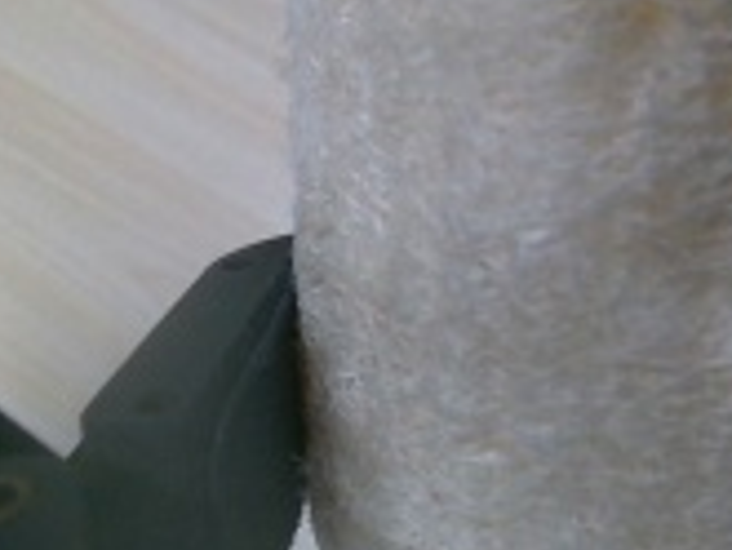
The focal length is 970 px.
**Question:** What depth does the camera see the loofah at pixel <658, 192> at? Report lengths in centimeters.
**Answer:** The z-distance from the camera to the loofah at pixel <658, 192> is 6.0 cm.

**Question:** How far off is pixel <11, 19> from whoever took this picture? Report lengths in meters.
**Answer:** Pixel <11, 19> has a depth from the camera of 0.331 m.

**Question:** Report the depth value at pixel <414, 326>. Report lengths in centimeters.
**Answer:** The camera sees pixel <414, 326> at a depth of 7.3 cm.

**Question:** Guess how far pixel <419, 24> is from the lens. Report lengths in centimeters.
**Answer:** Seen from the camera, pixel <419, 24> lies at a depth of 6.2 cm.

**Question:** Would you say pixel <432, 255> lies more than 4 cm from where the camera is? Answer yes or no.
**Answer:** yes

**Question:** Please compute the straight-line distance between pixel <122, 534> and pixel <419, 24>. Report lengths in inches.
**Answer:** The actual distance between pixel <122, 534> and pixel <419, 24> is close to 1.6 in.

